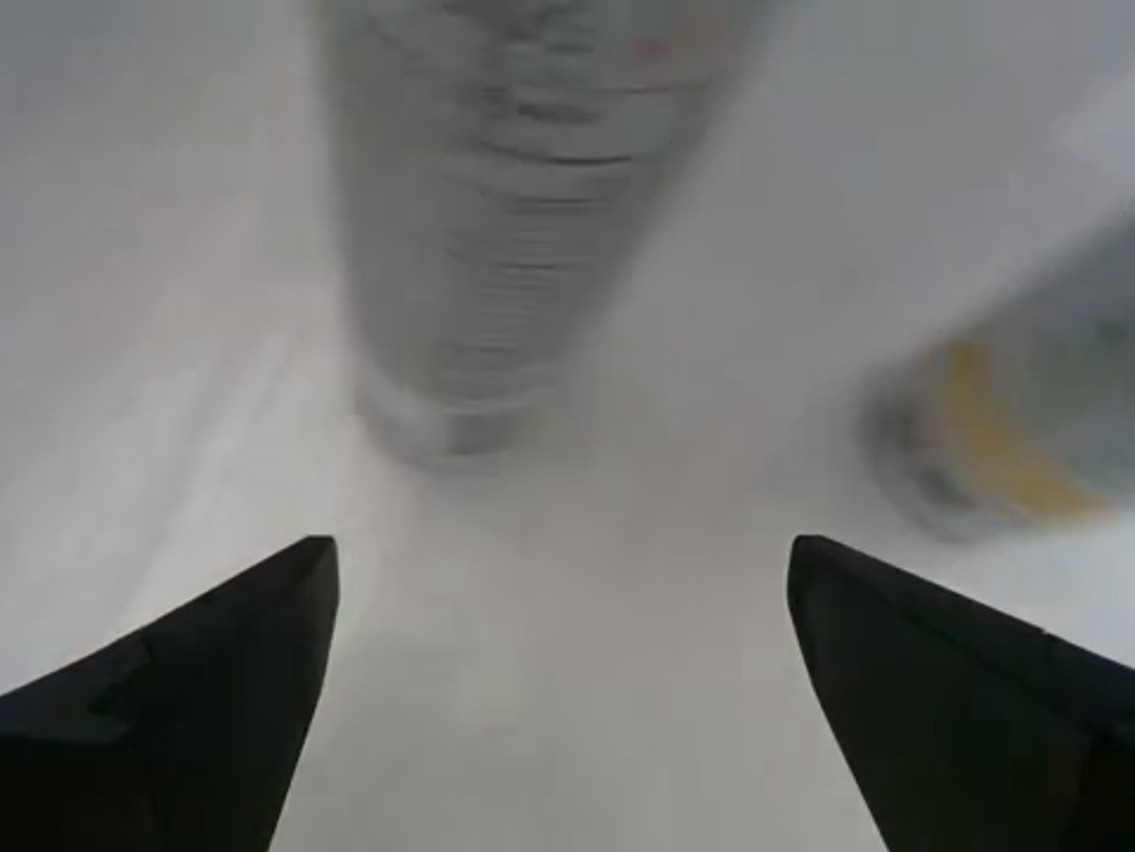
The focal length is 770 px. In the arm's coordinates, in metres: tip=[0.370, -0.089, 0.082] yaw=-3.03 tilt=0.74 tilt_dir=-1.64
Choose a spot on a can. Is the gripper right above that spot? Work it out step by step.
Can: pixel (1055, 422)
Where the gripper would land: (471, 640)
Offset right in the picture ~ 0.113 m
Offset up in the picture ~ 0.038 m
Picture right, in the arm's axes = (cos(yaw), sin(yaw)) = (cos(-3.03), sin(-3.03)) = (-0.994, -0.111)
Picture up, in the arm's axes = (-sin(yaw), cos(yaw)) = (0.111, -0.994)
Move = offset right * picture right + offset up * picture up = 0.113 * (-0.994, -0.111) + 0.038 * (0.111, -0.994) = (-0.108, -0.050) m
Goal = tip + move = (0.370, -0.089) + (-0.108, -0.050) = (0.262, -0.139) m
Distance to move = sqrt((-0.108)**2 + (-0.050)**2) = 0.119 m
Lined up (within 0.02 m)? 0.119 >= 0.02, so no
